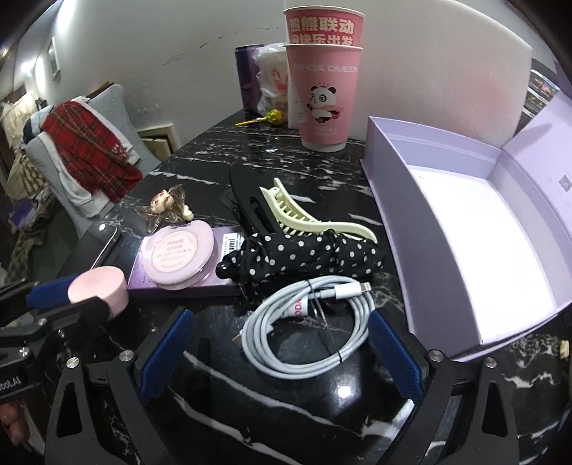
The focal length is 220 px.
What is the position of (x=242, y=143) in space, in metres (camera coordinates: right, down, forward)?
(-0.055, -0.141, 0.283)

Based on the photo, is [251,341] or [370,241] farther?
[370,241]

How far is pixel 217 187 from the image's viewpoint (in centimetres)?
21.9

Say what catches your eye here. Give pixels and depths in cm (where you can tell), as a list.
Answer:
- black clip (247,195): 13.2 cm
- lollipop (272,116): 30.2 cm
- white foam board (447,68)
- pink compact (182,252): 13.1 cm
- open lilac box (465,229): 15.5 cm
- purple can (247,79): 31.4 cm

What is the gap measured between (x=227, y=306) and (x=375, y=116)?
276mm

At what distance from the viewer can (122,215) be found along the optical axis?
209 millimetres

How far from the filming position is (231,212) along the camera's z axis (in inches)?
7.51

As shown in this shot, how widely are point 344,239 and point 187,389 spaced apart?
129 mm

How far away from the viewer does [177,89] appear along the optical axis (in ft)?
1.837

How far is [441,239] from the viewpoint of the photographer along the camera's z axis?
87 mm

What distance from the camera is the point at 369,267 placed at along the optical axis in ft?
0.407

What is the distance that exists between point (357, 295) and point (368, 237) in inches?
1.75

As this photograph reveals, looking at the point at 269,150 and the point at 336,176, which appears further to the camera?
the point at 269,150

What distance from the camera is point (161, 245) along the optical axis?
0.448 ft

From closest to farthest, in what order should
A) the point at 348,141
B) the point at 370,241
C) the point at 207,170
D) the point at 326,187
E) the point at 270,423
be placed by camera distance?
the point at 270,423, the point at 370,241, the point at 326,187, the point at 207,170, the point at 348,141

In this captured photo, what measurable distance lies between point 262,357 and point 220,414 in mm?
44

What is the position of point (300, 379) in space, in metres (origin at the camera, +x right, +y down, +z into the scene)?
(0.010, 0.074, 0.104)

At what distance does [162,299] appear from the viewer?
0.140 m
